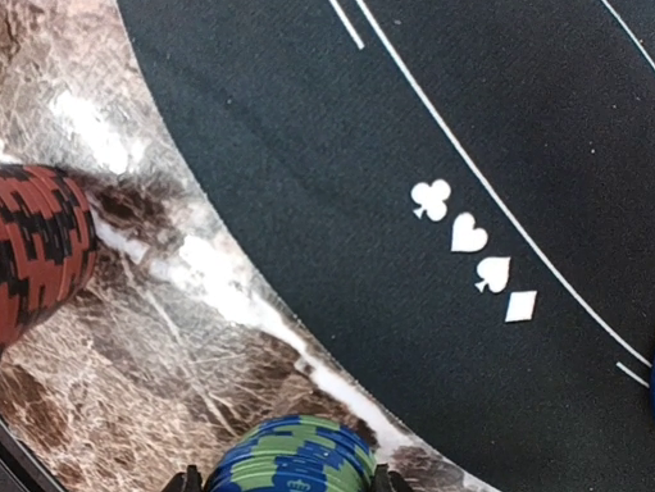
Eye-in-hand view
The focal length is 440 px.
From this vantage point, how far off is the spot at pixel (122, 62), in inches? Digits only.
3.6
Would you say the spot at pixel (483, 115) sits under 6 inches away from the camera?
yep
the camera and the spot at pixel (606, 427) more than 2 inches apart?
yep
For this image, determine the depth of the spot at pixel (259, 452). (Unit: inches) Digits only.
3.3
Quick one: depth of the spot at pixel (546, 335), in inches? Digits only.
3.7
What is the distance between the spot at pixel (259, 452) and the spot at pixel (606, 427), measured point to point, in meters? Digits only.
0.094
